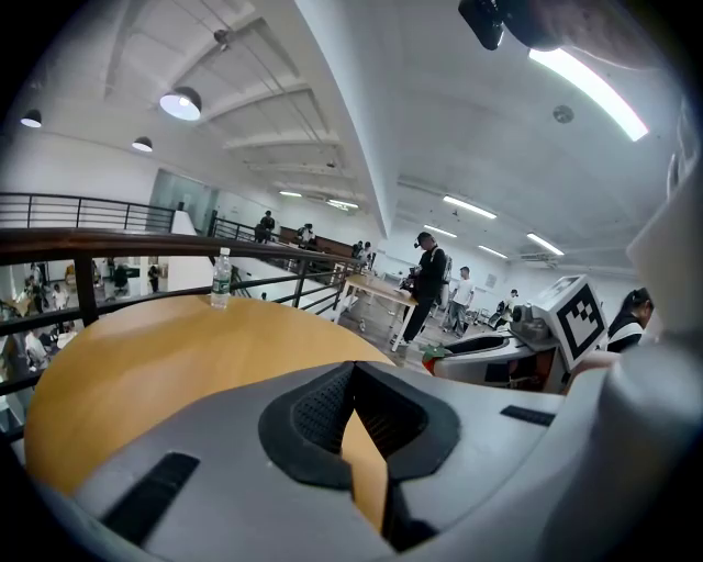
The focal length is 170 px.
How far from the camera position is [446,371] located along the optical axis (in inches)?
5.88

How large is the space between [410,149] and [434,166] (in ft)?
2.26

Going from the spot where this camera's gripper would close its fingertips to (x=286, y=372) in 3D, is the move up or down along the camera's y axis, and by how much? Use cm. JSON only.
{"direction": "down", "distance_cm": 19.6}

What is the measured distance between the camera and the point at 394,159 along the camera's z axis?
279.6 cm

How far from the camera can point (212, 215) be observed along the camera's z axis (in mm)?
4482

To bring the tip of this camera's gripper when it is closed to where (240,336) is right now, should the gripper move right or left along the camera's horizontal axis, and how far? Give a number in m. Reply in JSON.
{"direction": "left", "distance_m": 0.362}

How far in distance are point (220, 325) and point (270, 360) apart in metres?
0.22

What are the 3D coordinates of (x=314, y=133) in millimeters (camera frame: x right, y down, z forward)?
(-837, -3240, 2905)

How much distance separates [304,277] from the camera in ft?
4.81

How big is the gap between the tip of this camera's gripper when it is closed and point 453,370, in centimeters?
11.1

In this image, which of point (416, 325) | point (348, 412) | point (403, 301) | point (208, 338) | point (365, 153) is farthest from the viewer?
point (416, 325)

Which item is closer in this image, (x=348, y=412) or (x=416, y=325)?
(x=348, y=412)

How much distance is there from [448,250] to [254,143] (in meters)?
7.05

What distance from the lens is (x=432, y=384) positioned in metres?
0.07

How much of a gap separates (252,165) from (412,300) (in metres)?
6.96

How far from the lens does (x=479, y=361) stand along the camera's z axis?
12.6 cm

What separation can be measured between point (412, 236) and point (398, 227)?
1.905ft

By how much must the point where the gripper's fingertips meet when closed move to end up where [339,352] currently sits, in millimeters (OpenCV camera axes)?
(-54, 213, 459)

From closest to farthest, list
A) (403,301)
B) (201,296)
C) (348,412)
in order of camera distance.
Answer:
(348,412)
(201,296)
(403,301)

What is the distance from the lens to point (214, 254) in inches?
23.62

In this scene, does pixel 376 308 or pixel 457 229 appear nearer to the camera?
pixel 376 308

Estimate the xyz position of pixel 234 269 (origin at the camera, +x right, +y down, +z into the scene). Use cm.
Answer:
(-350.1, -30.0, 430.3)

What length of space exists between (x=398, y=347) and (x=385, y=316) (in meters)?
1.25

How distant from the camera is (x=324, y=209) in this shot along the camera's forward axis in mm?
5527

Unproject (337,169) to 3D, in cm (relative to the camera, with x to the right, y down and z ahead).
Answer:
(-43.5, -323.6, 432.6)

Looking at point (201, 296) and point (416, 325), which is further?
point (416, 325)

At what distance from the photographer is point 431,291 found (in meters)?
2.22
